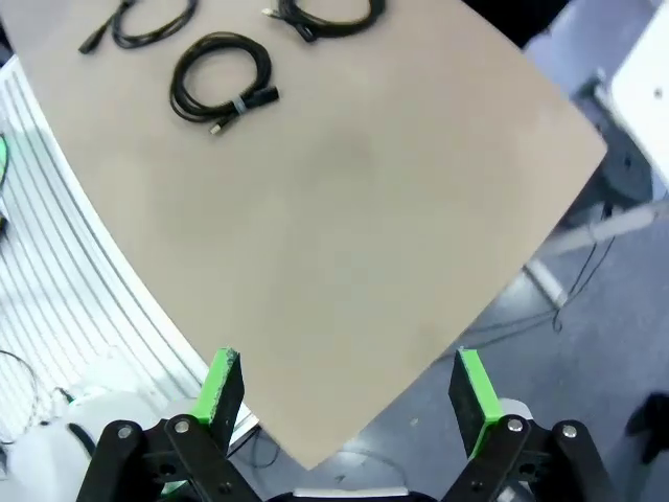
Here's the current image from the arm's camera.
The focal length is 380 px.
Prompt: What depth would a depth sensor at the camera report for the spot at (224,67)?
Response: About 44 centimetres.

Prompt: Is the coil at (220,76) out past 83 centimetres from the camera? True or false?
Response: false

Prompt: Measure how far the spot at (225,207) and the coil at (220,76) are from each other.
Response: They're about 18 centimetres apart.

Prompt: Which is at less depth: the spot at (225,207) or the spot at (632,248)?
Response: I'd say the spot at (225,207).

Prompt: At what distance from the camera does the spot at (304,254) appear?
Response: Looks like 41 centimetres.

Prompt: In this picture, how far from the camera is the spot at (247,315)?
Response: I'd say 40 centimetres.

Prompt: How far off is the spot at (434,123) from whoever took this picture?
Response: The camera is 44 centimetres from the spot at (434,123).

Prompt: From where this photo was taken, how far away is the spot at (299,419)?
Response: The spot at (299,419) sits about 39 centimetres away.

